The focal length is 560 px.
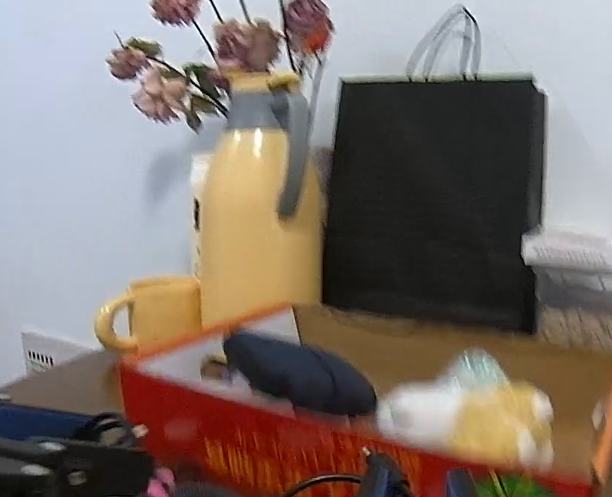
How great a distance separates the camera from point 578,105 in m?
0.629

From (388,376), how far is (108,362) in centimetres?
32.3

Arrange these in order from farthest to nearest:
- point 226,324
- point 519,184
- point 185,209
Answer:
point 185,209 > point 519,184 > point 226,324

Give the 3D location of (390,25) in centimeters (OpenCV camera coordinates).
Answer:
(10.7, -32.7, 75.6)

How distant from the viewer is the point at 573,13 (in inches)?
24.42

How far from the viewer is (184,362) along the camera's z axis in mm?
440

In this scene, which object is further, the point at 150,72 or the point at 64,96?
the point at 64,96

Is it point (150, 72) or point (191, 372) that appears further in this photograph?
point (150, 72)

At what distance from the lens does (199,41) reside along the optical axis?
37.17 inches

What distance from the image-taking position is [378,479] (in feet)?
0.355

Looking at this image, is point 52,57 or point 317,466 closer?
point 317,466

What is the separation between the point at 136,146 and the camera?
1042mm

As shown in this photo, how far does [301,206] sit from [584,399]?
0.339m

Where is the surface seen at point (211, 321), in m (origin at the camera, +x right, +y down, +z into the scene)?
(-0.108, 0.079, 0.619)

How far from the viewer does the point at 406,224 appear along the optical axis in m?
0.649

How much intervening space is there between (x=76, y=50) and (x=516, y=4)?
939mm

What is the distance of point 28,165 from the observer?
126.7cm

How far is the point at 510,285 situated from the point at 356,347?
0.188 m

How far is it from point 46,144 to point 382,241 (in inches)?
37.01

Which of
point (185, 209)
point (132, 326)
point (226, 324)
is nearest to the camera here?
point (226, 324)

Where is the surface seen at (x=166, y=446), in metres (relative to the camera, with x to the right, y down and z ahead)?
(-0.104, 0.135, 0.370)

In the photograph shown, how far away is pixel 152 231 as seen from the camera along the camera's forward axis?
1032 millimetres

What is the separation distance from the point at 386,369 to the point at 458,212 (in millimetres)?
204
